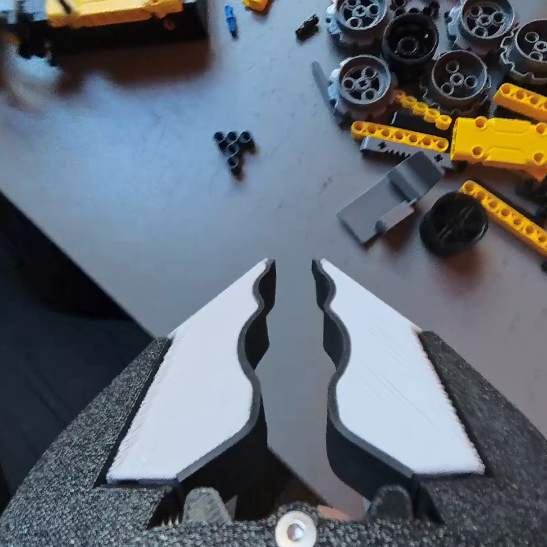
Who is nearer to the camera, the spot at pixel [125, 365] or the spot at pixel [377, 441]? The spot at pixel [377, 441], by the look of it.
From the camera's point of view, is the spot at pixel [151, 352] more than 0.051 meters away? yes
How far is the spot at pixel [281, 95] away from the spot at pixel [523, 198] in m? Straight line: 0.155 meters.
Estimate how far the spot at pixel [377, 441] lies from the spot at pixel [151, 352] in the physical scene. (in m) Estimated: 0.057 meters.
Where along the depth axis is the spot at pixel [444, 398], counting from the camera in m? I'd estimate 0.073 meters.
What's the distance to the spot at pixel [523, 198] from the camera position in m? 0.200 meters from the camera.
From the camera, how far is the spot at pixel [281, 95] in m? Approximately 0.232 meters.
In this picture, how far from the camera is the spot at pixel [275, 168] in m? 0.224 meters.
